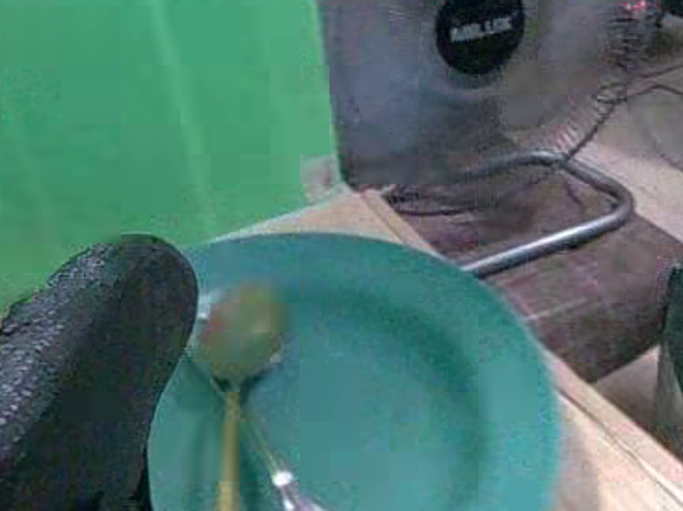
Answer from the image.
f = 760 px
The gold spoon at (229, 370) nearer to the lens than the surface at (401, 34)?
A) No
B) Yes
B
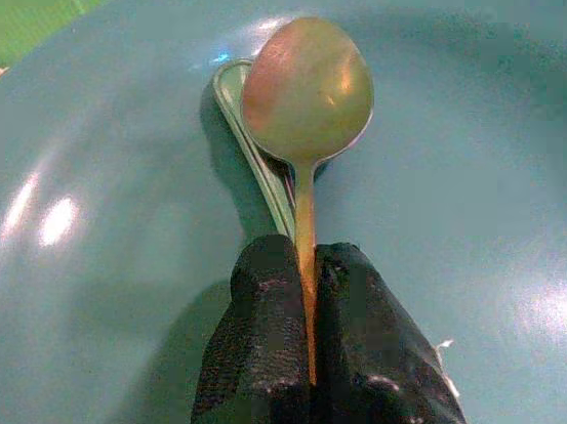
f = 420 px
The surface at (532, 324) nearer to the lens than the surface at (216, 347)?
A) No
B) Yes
A
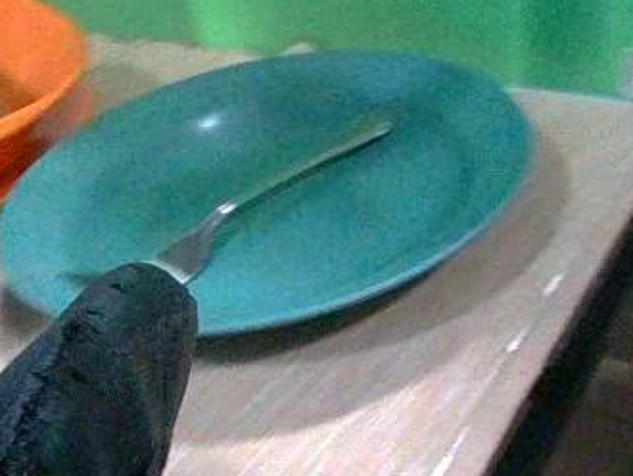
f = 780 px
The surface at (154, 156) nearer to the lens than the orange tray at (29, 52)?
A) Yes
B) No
A
